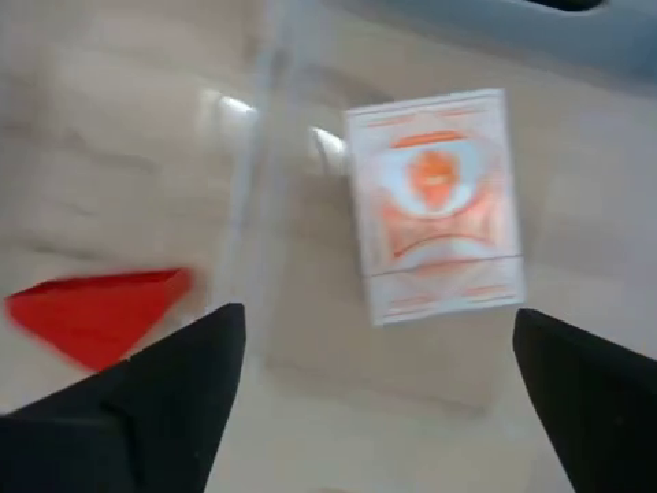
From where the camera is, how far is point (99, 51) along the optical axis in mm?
203

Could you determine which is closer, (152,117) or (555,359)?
(555,359)

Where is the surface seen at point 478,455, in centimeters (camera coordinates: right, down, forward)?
(7.7, 10.7, 22.4)

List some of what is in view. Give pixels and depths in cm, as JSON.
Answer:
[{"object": "red-white card", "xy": [434, 206], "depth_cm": 18.9}]

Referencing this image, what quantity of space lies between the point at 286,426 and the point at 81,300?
11.2 centimetres

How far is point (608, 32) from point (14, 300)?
0.828 ft

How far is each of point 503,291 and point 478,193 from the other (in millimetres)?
43

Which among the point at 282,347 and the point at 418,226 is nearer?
the point at 418,226

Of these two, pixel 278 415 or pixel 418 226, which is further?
pixel 278 415

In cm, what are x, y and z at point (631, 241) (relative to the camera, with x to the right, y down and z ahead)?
(14.7, -0.2, 21.0)

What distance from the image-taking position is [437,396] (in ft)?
0.723

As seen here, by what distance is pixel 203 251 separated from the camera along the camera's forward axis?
21.3 cm

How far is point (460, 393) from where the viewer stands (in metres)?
0.220

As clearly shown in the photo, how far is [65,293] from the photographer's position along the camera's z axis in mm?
177

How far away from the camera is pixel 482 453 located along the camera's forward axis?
224mm

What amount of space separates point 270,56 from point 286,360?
0.143 metres

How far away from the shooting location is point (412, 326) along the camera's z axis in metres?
0.216

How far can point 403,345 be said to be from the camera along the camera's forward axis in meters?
0.217
